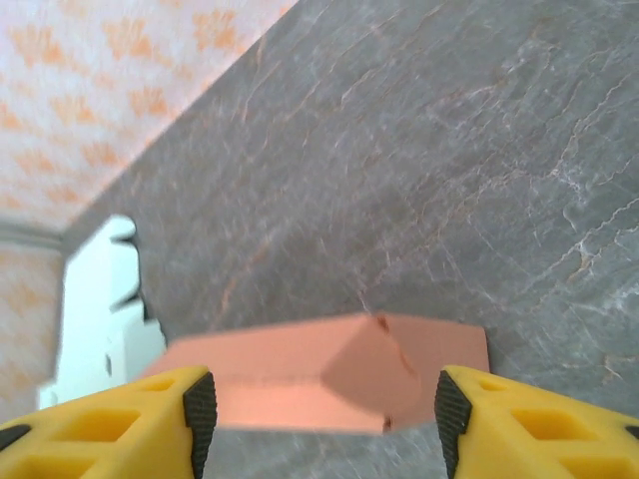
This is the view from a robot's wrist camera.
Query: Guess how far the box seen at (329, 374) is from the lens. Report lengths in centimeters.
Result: The camera is 12.6 centimeters from the box seen at (329, 374).
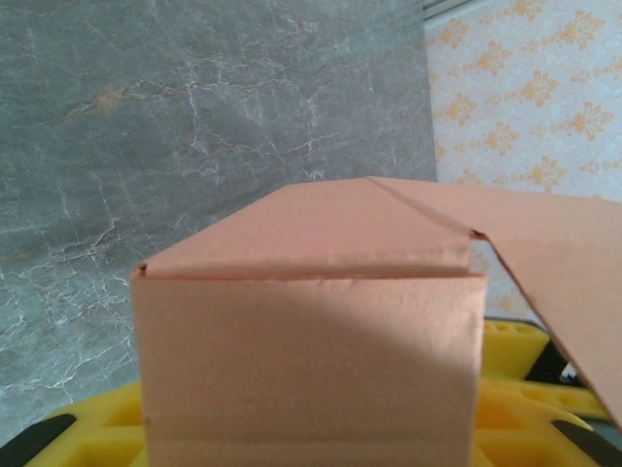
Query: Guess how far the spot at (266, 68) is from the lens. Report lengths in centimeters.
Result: The camera is 34.1 centimeters from the spot at (266, 68).
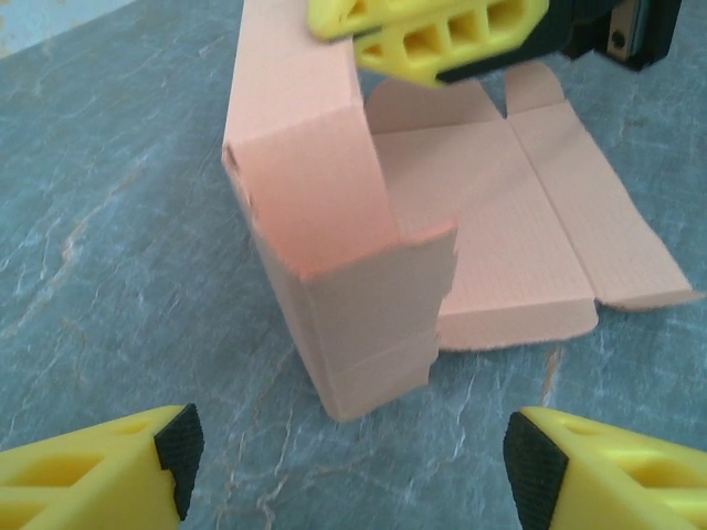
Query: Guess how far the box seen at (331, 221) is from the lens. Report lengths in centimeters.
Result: The camera is 11.2 centimeters from the box seen at (331, 221).
